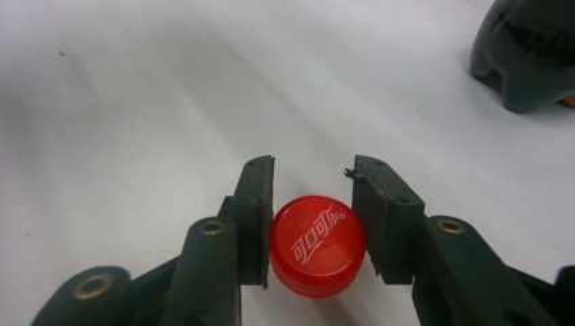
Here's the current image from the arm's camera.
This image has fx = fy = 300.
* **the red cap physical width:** 2cm
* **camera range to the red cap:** 7cm
